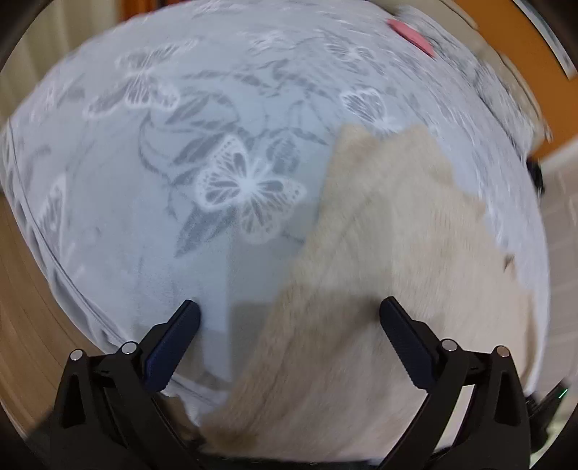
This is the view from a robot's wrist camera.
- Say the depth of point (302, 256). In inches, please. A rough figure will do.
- 5 in
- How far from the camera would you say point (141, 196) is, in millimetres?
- 112 mm
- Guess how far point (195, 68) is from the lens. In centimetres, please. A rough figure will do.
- 15 cm
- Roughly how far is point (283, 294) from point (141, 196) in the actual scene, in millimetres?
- 103 mm
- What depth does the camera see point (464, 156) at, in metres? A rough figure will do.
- 0.27 m
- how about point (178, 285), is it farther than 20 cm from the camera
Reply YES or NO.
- NO
